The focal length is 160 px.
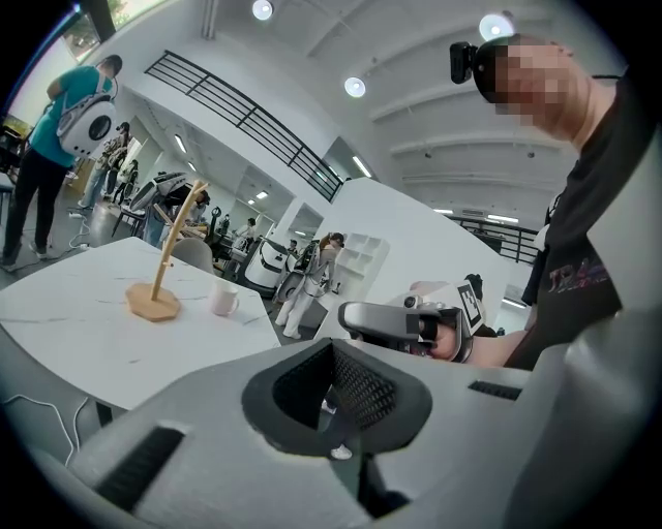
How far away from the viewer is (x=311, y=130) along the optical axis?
134.07 inches

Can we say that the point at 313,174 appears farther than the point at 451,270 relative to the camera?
Yes

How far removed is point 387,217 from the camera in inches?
107.03

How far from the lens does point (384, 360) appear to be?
0.07 m

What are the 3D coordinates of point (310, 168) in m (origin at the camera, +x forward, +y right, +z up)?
(3.766, -0.516, 2.456)

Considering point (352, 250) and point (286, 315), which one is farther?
point (352, 250)

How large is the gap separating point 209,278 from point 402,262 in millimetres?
2256

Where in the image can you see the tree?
(166, 257)

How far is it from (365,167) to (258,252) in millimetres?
4325

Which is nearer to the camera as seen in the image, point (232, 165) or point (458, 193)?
point (232, 165)

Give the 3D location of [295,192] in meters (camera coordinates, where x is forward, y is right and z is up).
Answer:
(3.687, -0.879, 1.732)

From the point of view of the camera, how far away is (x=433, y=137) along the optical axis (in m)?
3.34

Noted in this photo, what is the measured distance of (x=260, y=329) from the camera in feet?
1.69

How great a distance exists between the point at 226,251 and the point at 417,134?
5.87 metres

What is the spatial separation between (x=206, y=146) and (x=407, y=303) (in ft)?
16.59

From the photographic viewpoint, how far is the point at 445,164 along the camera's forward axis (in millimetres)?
3919

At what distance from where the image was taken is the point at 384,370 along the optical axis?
64mm

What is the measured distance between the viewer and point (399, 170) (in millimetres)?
5239
